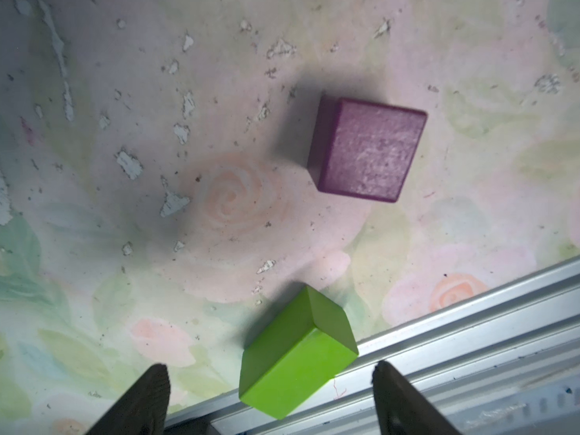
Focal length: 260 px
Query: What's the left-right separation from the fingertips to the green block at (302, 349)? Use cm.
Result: Probably 1.4 centimetres right.
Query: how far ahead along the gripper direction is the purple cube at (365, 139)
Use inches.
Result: About 0.8 inches along the axis.
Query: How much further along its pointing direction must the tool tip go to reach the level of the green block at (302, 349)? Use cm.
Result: About 1.8 centimetres along the axis.
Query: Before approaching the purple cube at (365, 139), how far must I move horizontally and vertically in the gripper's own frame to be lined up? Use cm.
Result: Go 2.9 centimetres right and 6.9 centimetres up.
